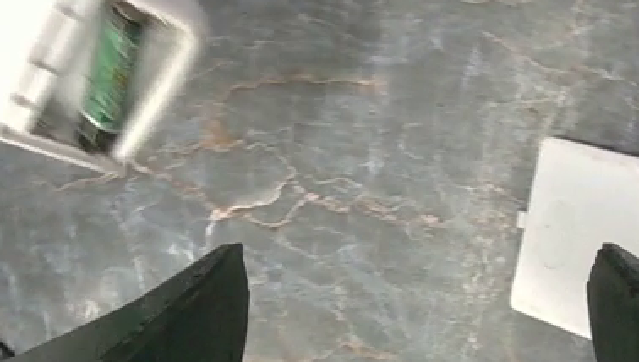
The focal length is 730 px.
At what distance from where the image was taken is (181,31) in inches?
7.17

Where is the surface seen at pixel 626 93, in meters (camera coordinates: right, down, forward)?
(0.078, -0.022, 0.176)

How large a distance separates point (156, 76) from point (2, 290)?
20.0 cm

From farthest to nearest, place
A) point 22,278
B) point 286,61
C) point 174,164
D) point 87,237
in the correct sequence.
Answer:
point 22,278 > point 87,237 > point 174,164 > point 286,61

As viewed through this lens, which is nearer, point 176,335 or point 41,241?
point 176,335

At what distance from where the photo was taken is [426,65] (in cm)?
20.9

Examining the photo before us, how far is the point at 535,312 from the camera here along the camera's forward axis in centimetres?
19.1

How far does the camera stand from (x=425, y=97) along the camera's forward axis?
0.690 ft

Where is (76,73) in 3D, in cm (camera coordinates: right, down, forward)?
(-5.6, -2.6, 18.3)

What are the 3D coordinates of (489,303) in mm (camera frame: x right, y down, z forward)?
(49, 35, 205)

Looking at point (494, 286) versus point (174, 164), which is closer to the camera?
point (494, 286)

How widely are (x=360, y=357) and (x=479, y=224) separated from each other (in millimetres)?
62

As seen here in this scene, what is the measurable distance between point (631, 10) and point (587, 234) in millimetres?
57

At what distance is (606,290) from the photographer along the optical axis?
0.425 feet

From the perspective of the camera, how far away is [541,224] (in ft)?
0.620

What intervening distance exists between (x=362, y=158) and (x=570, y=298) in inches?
3.00

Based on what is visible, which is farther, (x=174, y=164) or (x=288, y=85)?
(x=174, y=164)

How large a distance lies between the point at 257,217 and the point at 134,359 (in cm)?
15.8

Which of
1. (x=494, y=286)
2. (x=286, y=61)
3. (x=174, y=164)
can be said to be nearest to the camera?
(x=494, y=286)

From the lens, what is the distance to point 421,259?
217 mm

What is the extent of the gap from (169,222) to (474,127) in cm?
12.7

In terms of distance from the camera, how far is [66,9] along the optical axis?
0.559 ft

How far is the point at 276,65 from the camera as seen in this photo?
241mm
